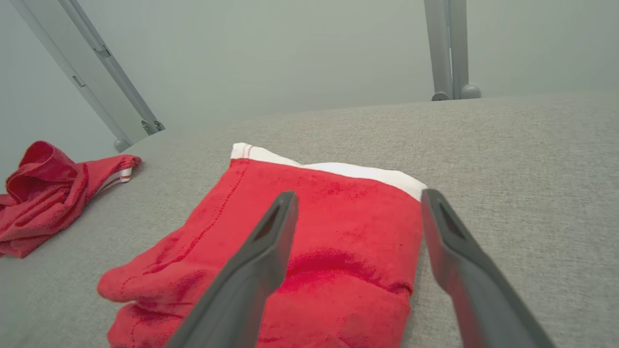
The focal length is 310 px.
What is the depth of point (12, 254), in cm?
33.9
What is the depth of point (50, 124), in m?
0.781
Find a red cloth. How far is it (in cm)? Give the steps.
Pixel: (53, 185)
Edge pixels: (20, 162), (68, 225)
Apparent size = √((68 - 20)² + (225 - 162)²) = 79 px
Physical size ≈ 9.2 cm
Distance = focal length × physical size / apparent size = 310 × 9.2 / 79 = 36.1 cm
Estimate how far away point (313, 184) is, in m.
0.199
